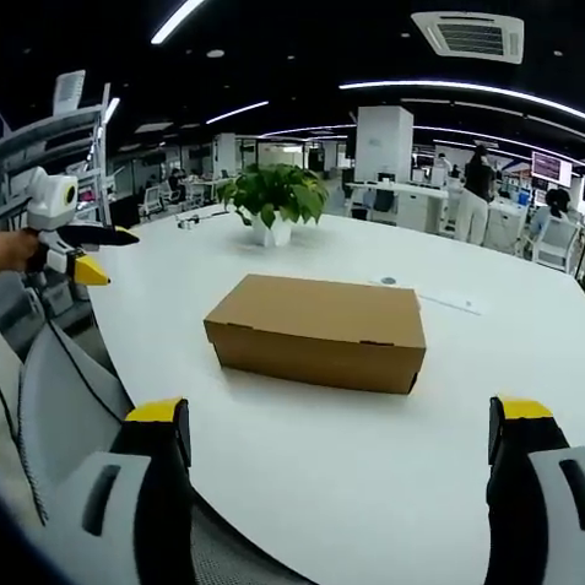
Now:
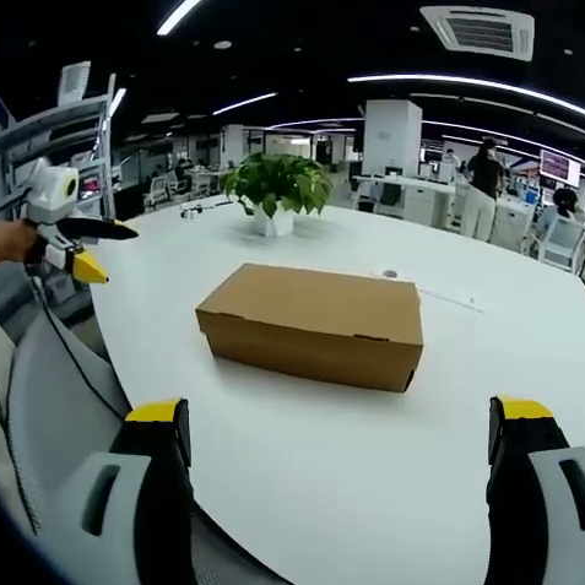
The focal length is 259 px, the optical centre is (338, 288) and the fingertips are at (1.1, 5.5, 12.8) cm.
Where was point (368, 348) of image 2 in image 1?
[373, 353]
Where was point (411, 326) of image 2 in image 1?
[413, 331]
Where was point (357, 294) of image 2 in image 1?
[360, 302]
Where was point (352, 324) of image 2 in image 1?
[357, 330]
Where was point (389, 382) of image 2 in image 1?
[393, 384]
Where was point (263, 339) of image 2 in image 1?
[270, 347]
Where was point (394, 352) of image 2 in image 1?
[397, 356]
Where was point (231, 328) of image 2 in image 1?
[239, 337]
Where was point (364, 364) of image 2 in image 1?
[369, 369]
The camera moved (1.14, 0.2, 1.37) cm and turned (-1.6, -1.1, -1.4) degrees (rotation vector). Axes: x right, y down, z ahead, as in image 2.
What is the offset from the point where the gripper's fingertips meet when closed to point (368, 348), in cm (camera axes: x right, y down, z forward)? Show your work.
Match in image 1: (373, 353)
Lens distortion: small
Corrected for the turn = (373, 353) rotated by (1.6, 1.1, 1.4) degrees = (376, 346)
Shift in x = 376 - 368 = 8 px, too small to triangulate
Estimated depth ≈ 28.7 cm
Right of the camera ≈ 3.4 cm
Down from the camera ≈ 6.9 cm
From the fingertips = (right, down, depth) - fingertips = (3.4, 6.9, 28.7) - (1.1, 5.5, 12.8) = (2.3, 1.4, 15.9) cm
Would closing now pinch that exact spot? no
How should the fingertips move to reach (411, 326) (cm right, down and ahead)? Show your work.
Match in image 1: (413, 331)
Lens distortion: small
Corrected for the turn = (413, 331) rotated by (1.6, 1.1, 1.4) degrees = (417, 326)
Shift in x = 417 - 411 = 6 px, too small to triangulate
Estimated depth ≈ 30.0 cm
Right of the camera ≈ 8.7 cm
Down from the camera ≈ 4.6 cm
From the fingertips = (right, down, depth) - fingertips = (8.7, 4.6, 30.0) - (1.1, 5.5, 12.8) = (7.6, -0.9, 17.2) cm
Would closing now pinch that exact spot? no
